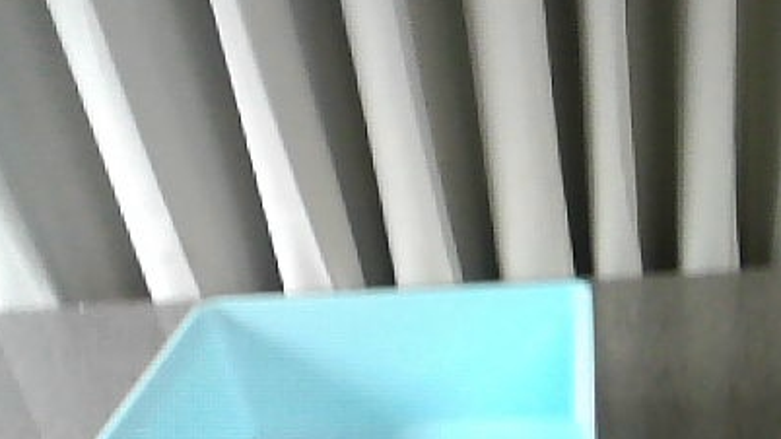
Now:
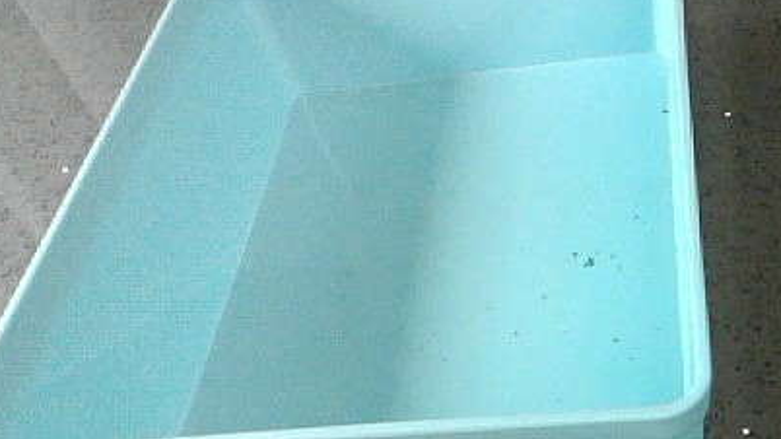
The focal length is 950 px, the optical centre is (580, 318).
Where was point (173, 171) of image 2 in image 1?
out of view
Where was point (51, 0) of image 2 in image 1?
[31, 334]
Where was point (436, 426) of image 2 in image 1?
out of view
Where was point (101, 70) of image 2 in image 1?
[69, 401]
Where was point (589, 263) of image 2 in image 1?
out of view
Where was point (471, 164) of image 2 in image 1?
out of view
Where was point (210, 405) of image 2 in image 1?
out of view
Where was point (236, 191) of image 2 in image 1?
out of view
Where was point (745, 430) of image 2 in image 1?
out of view
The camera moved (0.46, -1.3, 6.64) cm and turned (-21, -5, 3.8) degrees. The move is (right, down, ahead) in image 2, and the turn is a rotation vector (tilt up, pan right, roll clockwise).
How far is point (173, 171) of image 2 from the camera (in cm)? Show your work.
Same point in image 1: out of view, so can't triangulate
Depth by eye ≈ 42.8 cm
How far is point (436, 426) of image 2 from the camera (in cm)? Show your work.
Same point in image 1: out of view, so can't triangulate
Depth by eye ≈ 26.9 cm
